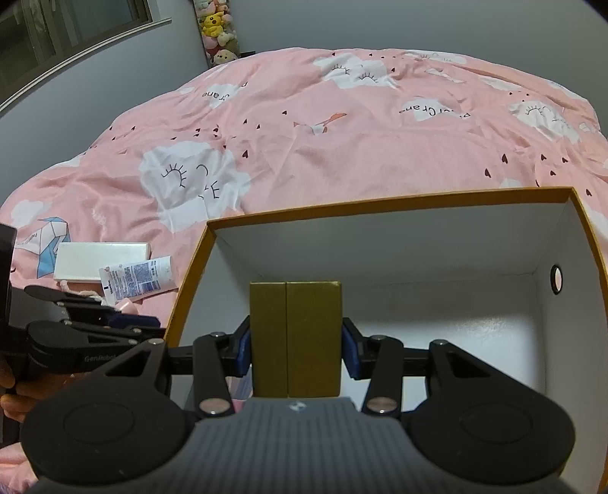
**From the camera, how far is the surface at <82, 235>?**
It's about 36.2 cm away.

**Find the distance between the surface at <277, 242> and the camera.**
The depth is 24.9 cm.

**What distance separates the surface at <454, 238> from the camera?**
Roughly 19.4 cm from the viewpoint.

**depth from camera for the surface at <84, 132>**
The camera is 113.6 cm from the surface at <84, 132>.

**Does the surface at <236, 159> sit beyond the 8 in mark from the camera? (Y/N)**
Y

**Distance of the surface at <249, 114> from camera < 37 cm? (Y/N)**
N

